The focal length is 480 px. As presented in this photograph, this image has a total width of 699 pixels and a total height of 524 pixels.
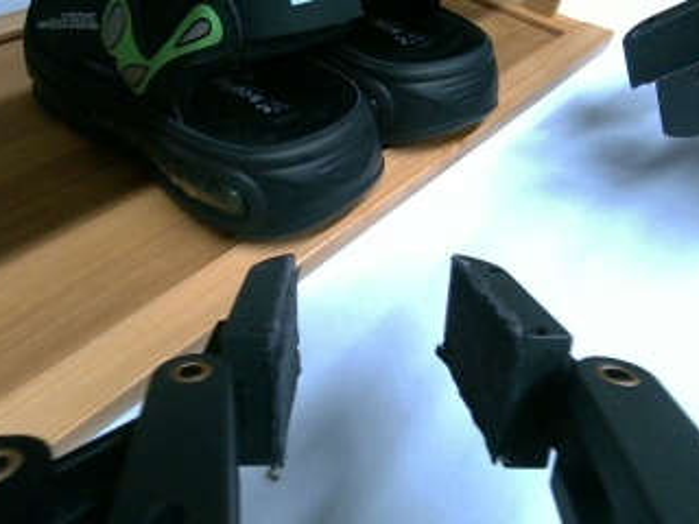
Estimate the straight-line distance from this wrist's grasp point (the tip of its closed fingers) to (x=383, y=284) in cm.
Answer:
5.1

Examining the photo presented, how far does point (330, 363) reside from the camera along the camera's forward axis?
0.473ft

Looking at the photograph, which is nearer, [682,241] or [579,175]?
[682,241]

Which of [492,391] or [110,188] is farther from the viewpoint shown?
[110,188]

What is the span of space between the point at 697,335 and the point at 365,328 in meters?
0.112

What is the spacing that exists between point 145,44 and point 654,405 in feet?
0.512

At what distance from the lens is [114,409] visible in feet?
0.408

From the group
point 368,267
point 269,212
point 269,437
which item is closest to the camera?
point 269,437

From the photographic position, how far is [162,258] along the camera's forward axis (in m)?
0.156

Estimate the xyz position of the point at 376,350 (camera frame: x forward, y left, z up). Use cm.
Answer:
(14.8, -0.8, -2.8)

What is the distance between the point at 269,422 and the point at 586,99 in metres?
0.246

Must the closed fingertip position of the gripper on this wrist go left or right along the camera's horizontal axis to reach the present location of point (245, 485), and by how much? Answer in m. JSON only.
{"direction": "left", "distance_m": 0.032}

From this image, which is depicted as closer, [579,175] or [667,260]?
[667,260]

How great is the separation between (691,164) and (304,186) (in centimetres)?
18.8

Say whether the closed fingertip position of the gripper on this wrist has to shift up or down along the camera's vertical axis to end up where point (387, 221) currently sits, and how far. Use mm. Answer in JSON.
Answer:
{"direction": "up", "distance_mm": 23}

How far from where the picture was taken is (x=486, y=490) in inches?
4.95

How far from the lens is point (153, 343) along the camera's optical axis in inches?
5.24

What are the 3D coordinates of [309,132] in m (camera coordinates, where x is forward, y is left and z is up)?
(0.148, 0.013, 0.041)

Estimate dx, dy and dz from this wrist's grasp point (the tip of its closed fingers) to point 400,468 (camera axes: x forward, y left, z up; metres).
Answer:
(0.013, -0.008, -0.048)

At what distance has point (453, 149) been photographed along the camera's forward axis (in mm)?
198

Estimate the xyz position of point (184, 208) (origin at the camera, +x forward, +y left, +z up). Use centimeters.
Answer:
(17.1, 6.0, 1.9)

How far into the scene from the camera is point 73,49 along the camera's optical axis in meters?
0.167

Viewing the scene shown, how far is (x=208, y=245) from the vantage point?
6.34 inches

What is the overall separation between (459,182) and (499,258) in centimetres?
4.1

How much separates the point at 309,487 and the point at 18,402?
3.07 inches

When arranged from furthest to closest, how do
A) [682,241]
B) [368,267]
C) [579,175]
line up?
1. [579,175]
2. [682,241]
3. [368,267]

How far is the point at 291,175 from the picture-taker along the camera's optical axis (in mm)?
143
